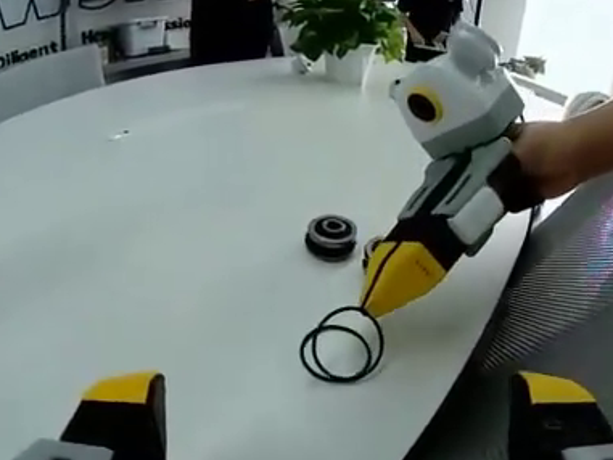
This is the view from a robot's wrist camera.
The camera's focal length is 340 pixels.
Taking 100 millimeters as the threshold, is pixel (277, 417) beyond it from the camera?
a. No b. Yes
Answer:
b
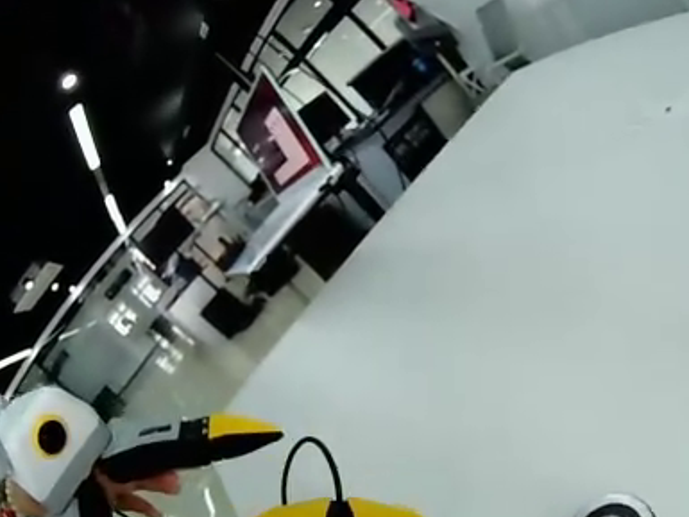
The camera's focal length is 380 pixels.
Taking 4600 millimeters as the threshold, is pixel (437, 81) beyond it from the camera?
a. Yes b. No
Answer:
b
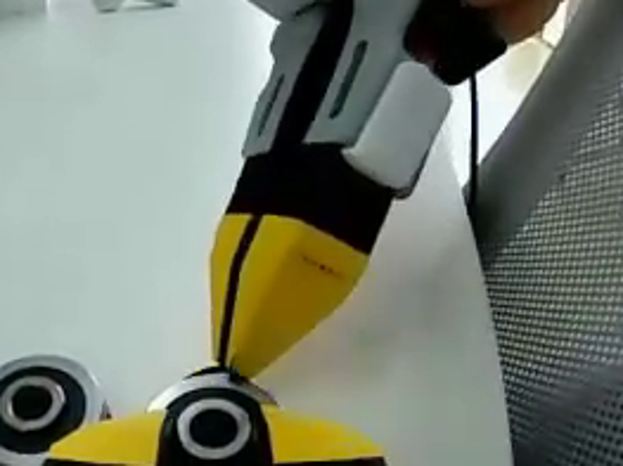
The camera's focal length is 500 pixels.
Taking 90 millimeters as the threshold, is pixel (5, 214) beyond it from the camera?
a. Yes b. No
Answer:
a
